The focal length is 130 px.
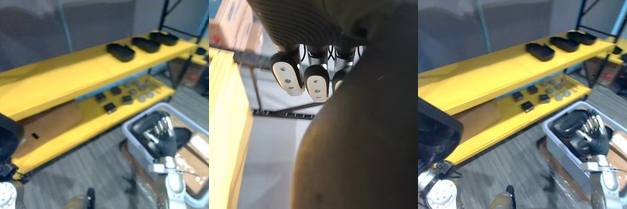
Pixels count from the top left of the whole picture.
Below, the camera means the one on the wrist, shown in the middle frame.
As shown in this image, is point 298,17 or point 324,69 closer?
point 298,17

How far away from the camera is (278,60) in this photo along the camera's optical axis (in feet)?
0.30

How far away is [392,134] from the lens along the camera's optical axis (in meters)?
0.04

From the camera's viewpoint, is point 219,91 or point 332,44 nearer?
point 332,44

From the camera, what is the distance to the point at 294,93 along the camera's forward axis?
5.01 inches

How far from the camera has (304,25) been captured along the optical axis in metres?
0.07

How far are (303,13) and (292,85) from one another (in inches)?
2.42

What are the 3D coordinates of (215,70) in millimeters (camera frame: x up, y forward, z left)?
(77, 334, 220)

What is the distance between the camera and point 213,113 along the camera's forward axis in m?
0.29

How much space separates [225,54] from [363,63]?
0.40 metres

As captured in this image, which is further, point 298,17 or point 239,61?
point 239,61

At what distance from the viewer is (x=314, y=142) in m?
0.07

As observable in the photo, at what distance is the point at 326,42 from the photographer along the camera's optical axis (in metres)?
0.08

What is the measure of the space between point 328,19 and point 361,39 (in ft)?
0.06

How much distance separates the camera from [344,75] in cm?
10.0

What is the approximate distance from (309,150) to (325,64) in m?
0.07

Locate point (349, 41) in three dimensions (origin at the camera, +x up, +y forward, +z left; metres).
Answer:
(0.035, 0.071, -0.020)
